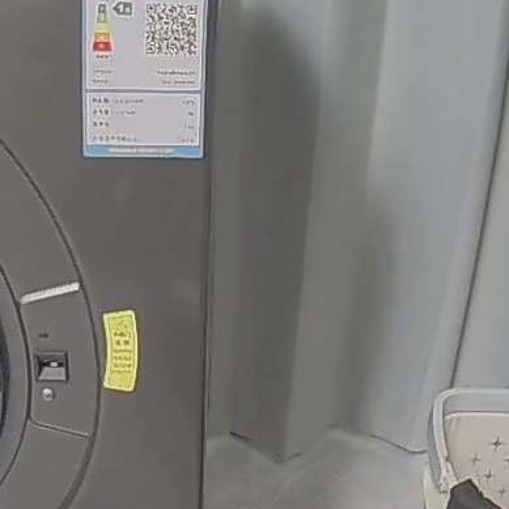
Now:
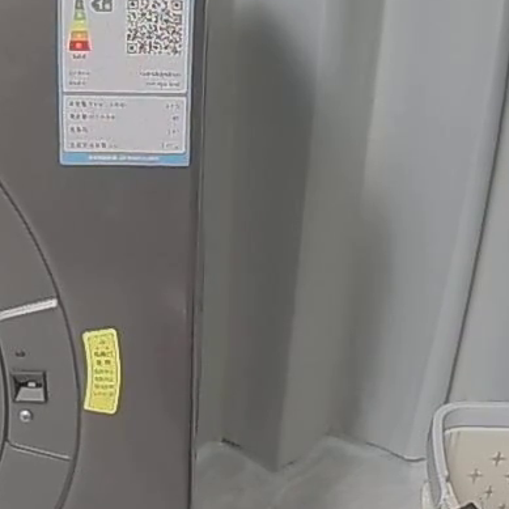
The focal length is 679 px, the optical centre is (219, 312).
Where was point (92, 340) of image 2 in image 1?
[111, 321]
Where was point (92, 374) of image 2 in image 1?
[111, 354]
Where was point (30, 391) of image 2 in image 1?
[52, 370]
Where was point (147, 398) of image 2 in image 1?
[161, 380]
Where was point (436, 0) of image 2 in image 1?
[436, 2]
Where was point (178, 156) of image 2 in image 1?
[193, 150]
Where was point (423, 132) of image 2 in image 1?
[424, 130]
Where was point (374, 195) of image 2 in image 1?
[377, 192]
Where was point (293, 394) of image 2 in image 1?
[299, 386]
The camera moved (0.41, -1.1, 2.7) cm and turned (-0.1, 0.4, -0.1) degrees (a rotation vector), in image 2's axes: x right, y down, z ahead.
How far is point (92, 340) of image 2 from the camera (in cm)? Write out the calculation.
Same point in image 1: (111, 321)
Lens distortion: small
Corrected for the turn = (111, 321) rotated by (0.1, -0.4, 0.1) degrees = (106, 320)
Shift in y = 320 − 340 = -20 px
Pixels from centre = 320 − 312 = 8 px
Depth = (focal length × move down − pixels from centre × move ahead) ÷ shift = (679 × (-1.1) − 8 × 2.7) ÷ (-20) = (-746.9 − 21.6) ÷ (-20) = -768.5 ÷ (-20) = 38.4 cm
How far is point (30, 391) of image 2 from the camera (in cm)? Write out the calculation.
Same point in image 1: (52, 370)
Lens distortion: small
Corrected for the turn = (52, 370) rotated by (0.1, -0.4, 0.1) degrees = (47, 369)
Shift in y = 369 − 391 = -22 px
Pixels from centre = 369 − 312 = 57 px
Depth = (focal length × move down − pixels from centre × move ahead) ÷ shift = (679 × (-1.1) − 57 × 2.7) ÷ (-22) = (-746.9 − 153.9) ÷ (-22) = -900.8 ÷ (-22) = 40.9 cm
